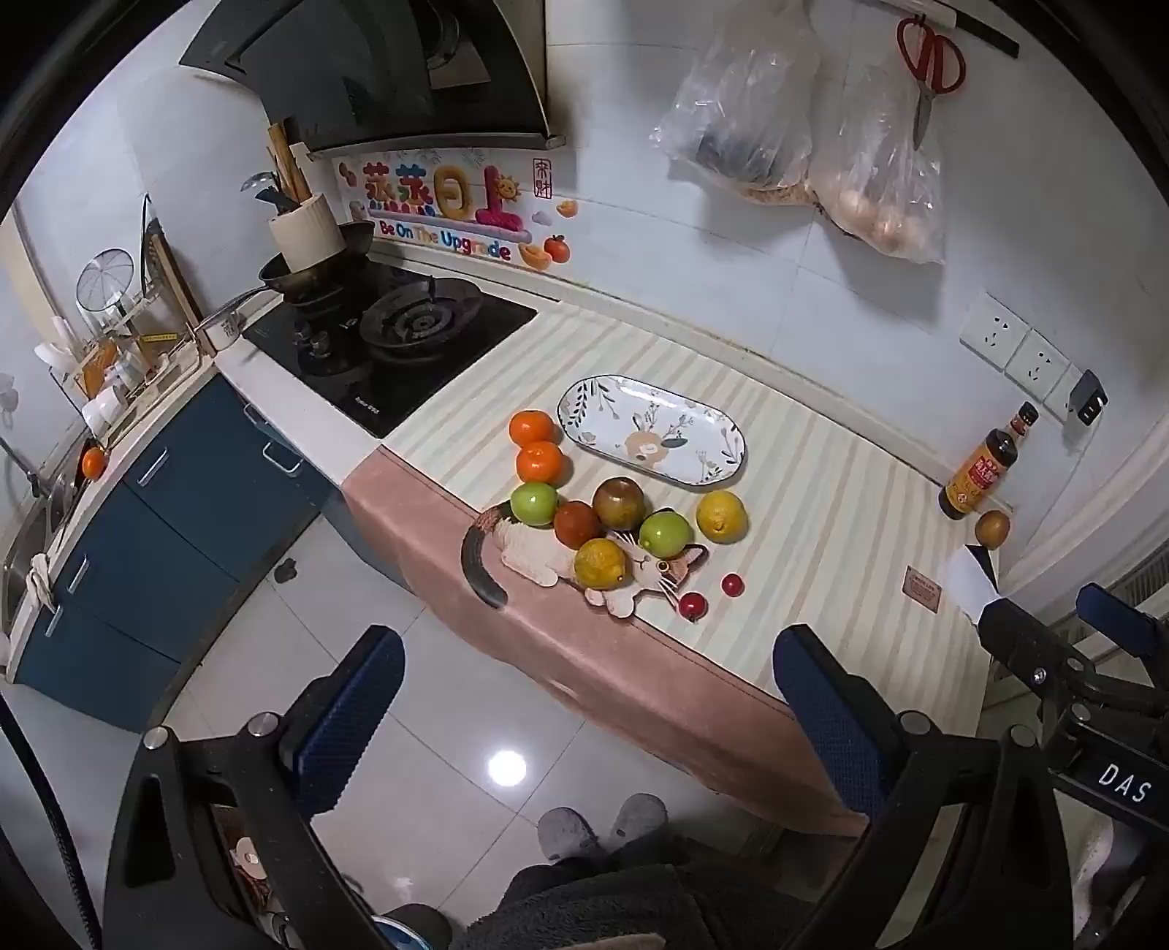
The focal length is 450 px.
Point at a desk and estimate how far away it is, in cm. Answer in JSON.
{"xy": [841, 512], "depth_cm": 58.6}
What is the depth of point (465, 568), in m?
0.54
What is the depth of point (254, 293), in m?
0.79
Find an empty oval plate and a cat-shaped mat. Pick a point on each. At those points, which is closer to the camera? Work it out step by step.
Empty oval plate: at (651, 432), depth ≈ 65.3 cm
Cat-shaped mat: at (644, 578), depth ≈ 53.2 cm
Comparison: 53.2 < 65.3
Closer: cat-shaped mat
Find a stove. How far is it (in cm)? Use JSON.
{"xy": [395, 344], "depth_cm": 71.3}
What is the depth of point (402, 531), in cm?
56.2
